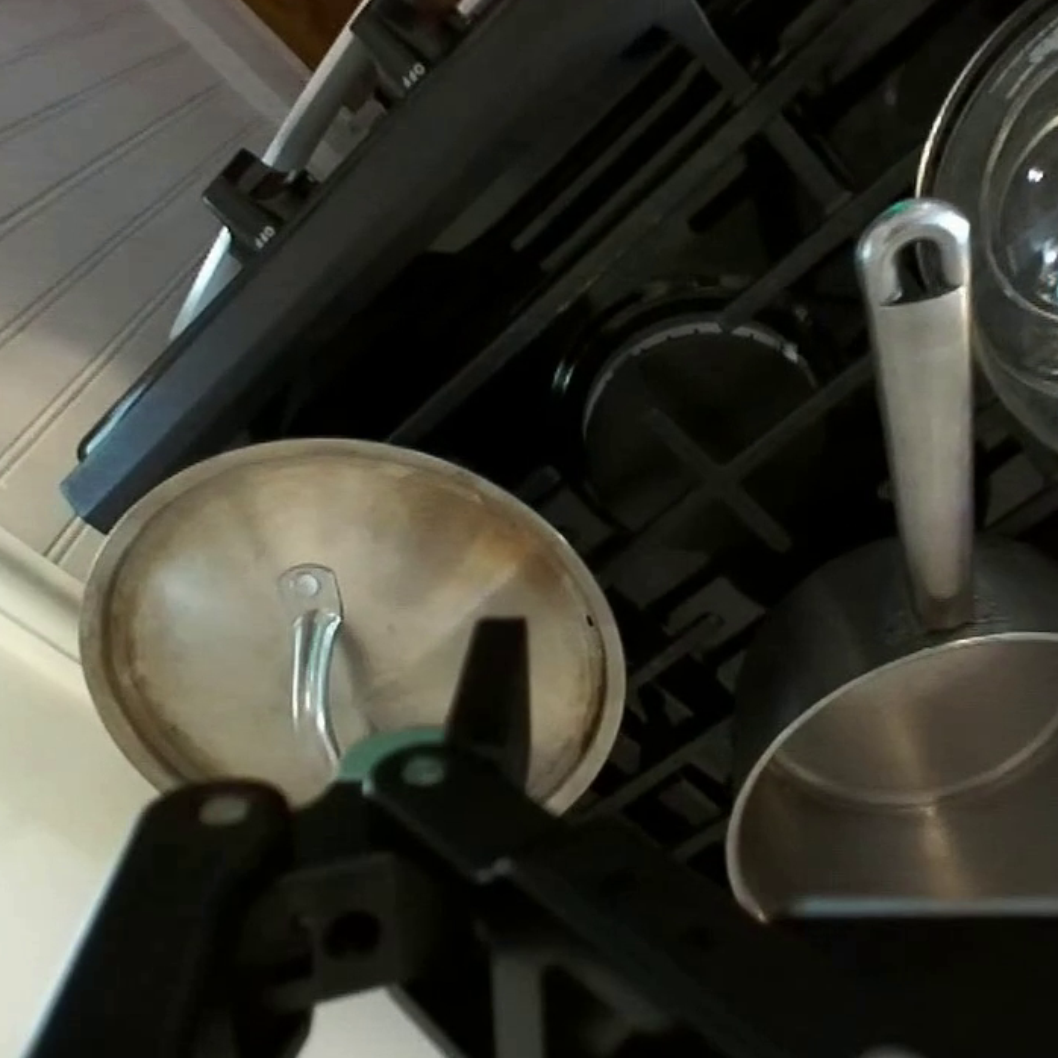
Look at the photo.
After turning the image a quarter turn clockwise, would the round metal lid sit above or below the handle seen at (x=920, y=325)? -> above
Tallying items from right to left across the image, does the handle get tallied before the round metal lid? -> yes
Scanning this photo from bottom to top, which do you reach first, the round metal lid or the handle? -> the round metal lid
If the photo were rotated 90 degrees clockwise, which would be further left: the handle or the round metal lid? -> the round metal lid
